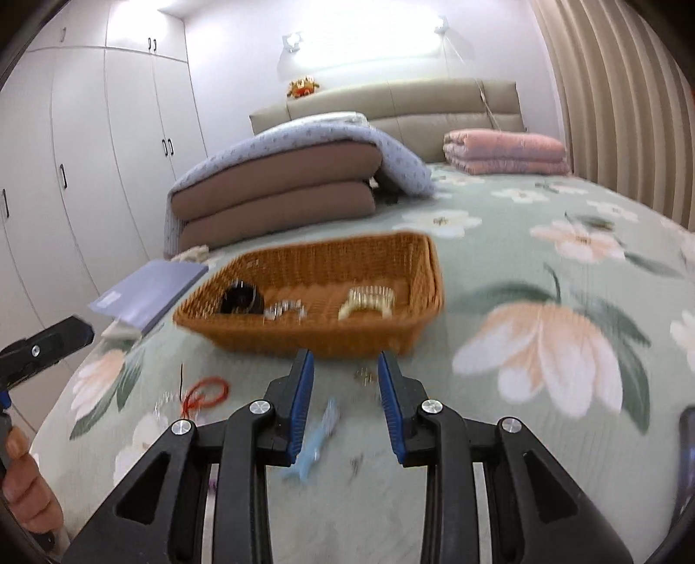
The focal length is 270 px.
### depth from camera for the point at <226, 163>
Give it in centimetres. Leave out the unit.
63

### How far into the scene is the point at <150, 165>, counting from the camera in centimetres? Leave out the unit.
118

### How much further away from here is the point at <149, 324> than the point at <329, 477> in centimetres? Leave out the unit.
23

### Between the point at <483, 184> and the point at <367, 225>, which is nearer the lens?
point at <367, 225>

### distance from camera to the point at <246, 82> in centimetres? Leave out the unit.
148

